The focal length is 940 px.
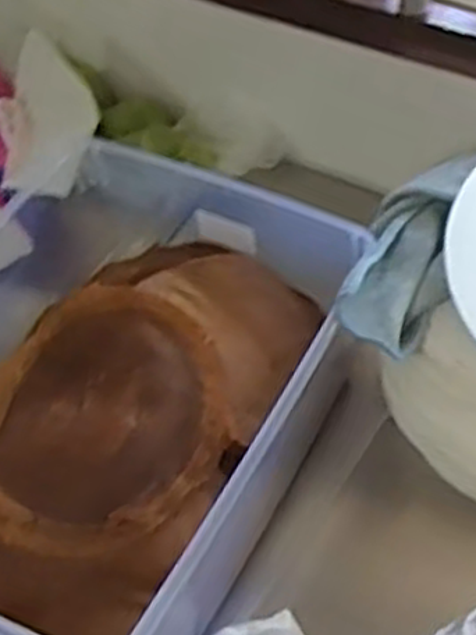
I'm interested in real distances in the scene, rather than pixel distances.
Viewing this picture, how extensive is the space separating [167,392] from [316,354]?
0.10 metres

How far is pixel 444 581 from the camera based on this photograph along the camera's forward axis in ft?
2.52

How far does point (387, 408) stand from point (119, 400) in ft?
0.70

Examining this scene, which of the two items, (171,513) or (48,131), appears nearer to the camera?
(171,513)

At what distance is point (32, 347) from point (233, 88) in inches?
12.38

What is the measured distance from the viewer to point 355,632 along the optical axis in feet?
2.56

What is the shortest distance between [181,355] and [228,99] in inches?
12.92

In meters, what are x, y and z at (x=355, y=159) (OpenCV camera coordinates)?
(0.111, -0.148, 0.875)

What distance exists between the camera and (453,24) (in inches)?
28.67

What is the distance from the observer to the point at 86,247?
2.797 feet

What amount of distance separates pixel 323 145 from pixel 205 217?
15.8cm

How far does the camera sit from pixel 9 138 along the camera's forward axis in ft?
2.80

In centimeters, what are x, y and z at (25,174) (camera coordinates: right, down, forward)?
(-17.8, -12.1, 83.1)

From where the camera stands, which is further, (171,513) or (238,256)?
(238,256)

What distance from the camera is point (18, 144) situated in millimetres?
852

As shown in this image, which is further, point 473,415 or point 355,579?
point 355,579

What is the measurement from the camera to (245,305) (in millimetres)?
750

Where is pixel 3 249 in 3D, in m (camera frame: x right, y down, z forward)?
(-0.204, -0.059, 0.862)

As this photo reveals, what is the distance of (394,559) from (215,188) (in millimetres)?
366

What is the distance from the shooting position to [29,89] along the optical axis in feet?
2.89

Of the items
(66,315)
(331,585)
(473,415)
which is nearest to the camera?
(473,415)

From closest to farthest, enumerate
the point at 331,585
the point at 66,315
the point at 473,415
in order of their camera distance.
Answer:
the point at 473,415, the point at 66,315, the point at 331,585

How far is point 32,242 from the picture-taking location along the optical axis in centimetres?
86.7
